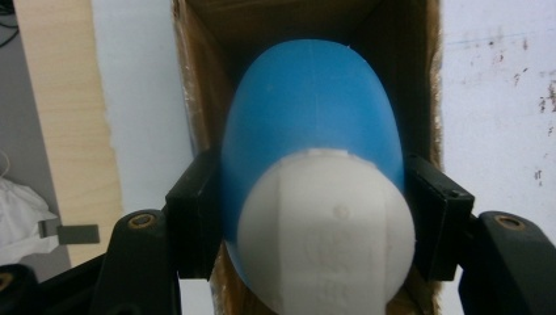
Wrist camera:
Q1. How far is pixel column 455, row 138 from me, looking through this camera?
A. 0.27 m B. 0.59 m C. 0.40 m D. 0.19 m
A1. A

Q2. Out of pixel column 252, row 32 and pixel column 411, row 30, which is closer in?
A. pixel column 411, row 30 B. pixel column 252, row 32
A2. A

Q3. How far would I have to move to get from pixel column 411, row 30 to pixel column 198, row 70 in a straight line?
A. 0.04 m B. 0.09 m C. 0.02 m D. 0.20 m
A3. B

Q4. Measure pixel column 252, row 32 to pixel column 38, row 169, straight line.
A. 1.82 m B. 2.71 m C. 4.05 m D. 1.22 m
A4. D

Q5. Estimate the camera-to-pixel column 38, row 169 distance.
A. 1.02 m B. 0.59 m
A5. A

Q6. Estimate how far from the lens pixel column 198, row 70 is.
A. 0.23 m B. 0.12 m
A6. B

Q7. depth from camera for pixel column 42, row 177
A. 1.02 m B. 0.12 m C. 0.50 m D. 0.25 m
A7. A

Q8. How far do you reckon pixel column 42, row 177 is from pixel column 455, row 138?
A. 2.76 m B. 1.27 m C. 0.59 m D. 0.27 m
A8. B

